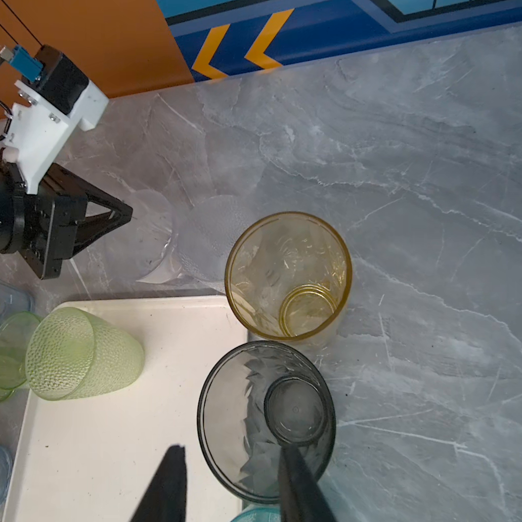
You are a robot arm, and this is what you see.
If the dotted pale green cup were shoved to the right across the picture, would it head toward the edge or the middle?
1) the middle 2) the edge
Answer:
1)
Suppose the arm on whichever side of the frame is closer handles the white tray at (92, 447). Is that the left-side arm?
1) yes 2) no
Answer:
1)
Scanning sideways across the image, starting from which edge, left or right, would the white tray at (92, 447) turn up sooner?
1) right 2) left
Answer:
2)
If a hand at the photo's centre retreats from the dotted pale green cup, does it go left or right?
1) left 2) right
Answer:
2)
